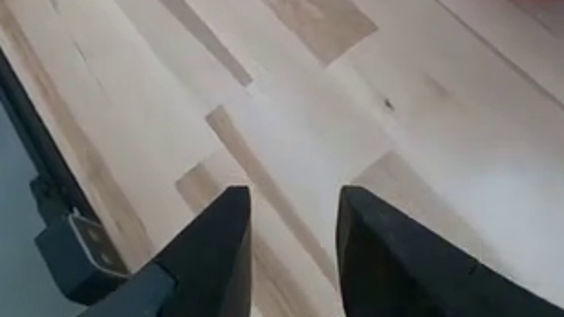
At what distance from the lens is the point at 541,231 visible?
344mm

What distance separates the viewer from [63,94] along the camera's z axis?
0.442m

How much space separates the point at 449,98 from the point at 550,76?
0.061 m

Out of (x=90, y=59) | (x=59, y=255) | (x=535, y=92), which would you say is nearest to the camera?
(x=59, y=255)

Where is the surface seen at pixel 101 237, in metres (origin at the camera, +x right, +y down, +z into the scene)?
(-0.114, 0.049, 0.372)

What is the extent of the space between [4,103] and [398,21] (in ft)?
0.995

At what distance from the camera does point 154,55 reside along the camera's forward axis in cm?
43.9

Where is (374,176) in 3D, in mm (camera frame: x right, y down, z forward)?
(56, 11, 375)

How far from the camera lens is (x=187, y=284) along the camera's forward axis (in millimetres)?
69

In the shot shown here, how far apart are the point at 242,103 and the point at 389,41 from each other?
4.27 inches

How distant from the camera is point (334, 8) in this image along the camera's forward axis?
42.5cm

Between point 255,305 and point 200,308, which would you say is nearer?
point 200,308

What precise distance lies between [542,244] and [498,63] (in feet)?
0.381

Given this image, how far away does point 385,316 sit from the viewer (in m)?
0.083

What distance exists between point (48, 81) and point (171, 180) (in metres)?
0.139

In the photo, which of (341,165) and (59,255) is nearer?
(59,255)

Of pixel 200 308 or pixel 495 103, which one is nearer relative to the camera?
pixel 200 308

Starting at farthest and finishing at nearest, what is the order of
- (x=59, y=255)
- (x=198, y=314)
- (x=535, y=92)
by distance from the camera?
1. (x=535, y=92)
2. (x=59, y=255)
3. (x=198, y=314)

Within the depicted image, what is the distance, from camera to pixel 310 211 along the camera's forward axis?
0.374 m

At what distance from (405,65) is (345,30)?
1.98 inches

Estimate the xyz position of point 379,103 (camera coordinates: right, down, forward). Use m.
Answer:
(0.063, -0.036, 0.391)

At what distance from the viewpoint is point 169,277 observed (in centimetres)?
7.1

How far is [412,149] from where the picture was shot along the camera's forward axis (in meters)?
0.375
